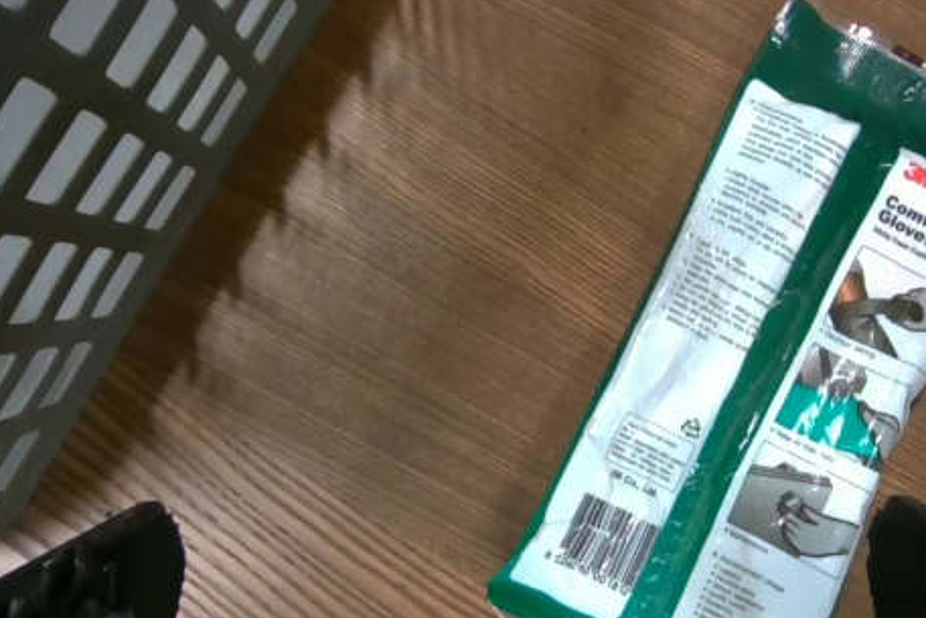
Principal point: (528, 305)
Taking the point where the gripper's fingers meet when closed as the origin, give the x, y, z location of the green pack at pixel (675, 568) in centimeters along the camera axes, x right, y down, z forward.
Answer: (6.2, 7.5, 17.6)
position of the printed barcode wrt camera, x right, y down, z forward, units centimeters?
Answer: (3.3, 9.6, 27.0)
